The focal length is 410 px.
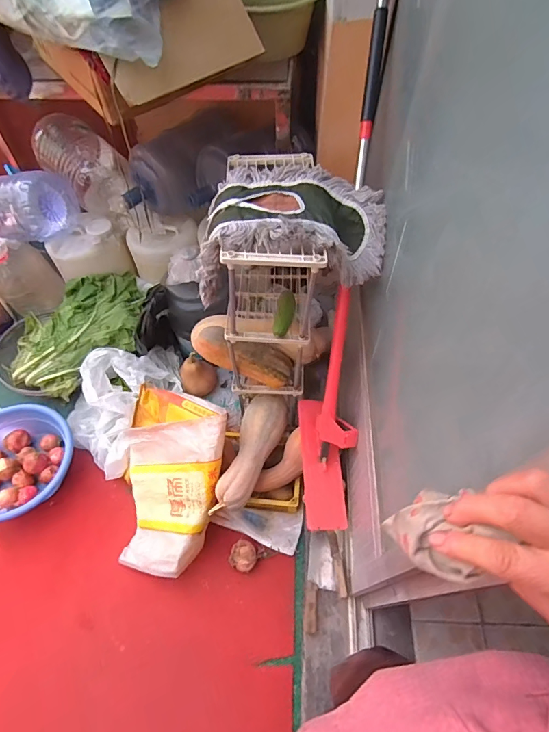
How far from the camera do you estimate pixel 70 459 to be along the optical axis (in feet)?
4.832

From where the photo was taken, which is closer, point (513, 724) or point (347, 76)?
point (513, 724)

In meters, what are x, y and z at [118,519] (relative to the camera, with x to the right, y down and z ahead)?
(-0.544, 0.535, 1.426)

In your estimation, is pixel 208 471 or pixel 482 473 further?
pixel 208 471

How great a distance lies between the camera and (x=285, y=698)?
1.157 meters

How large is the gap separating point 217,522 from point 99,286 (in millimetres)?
1051

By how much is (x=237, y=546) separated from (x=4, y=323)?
4.814 feet

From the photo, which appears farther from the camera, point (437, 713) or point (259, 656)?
point (259, 656)

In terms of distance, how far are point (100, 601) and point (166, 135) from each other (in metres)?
1.583

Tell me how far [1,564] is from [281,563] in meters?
0.926

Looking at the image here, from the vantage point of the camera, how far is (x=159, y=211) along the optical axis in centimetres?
159.5

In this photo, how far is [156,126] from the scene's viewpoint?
1777mm

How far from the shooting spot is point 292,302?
1.121 m

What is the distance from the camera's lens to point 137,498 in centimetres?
138.7

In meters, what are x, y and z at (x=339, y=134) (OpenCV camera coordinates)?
(0.209, -0.742, 1.313)

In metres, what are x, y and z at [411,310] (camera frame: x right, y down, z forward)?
(0.353, -0.144, 1.060)

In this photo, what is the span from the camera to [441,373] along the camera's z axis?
3.556 feet

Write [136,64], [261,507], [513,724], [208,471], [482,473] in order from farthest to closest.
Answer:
[261,507] > [208,471] > [482,473] > [136,64] > [513,724]

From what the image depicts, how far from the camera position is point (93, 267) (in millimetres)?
1699

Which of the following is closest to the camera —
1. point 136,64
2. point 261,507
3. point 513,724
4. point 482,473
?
point 513,724

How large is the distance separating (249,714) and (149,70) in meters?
1.675

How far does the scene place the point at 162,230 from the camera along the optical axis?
1.630m

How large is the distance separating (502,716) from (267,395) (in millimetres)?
1094
